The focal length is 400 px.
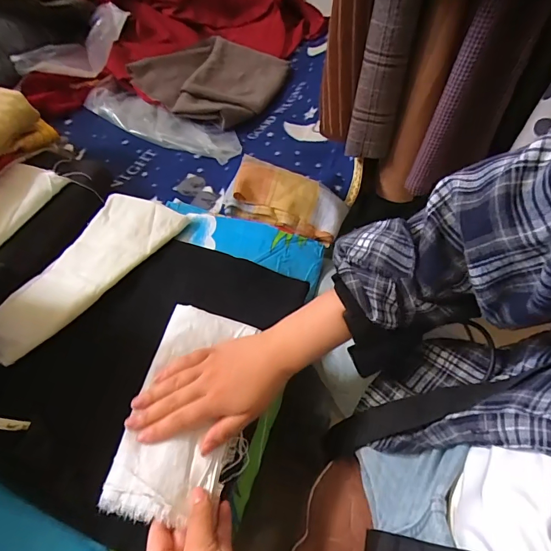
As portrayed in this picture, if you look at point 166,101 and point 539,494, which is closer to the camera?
point 539,494

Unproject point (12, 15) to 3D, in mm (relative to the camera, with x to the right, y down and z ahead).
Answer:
(-507, -502, 774)

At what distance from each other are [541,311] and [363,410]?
216 millimetres

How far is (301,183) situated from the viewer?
612mm

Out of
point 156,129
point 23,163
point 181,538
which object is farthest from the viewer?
point 156,129

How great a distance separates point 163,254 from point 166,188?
19.7 centimetres

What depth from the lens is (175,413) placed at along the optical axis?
36.4 centimetres

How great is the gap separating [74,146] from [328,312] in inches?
23.28

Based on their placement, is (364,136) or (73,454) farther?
(364,136)

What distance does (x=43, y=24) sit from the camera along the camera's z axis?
797 millimetres

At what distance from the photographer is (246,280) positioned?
0.507 meters

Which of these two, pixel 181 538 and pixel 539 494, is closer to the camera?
pixel 539 494

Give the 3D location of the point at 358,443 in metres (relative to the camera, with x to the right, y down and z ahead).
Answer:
(0.086, 0.174, 0.415)

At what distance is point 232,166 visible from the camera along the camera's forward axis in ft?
2.281

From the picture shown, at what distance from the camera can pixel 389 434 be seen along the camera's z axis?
1.275 feet

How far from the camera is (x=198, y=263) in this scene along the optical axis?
519mm

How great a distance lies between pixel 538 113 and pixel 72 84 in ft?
2.616

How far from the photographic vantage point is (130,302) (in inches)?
18.52

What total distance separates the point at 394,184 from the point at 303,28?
1.951 feet

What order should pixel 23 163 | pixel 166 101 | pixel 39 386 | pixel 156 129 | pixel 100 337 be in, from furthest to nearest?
pixel 166 101, pixel 156 129, pixel 23 163, pixel 100 337, pixel 39 386

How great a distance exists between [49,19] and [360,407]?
91.9 centimetres

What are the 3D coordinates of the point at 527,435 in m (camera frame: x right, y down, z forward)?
(0.165, 0.105, 0.262)

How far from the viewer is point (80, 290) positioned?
46.3cm
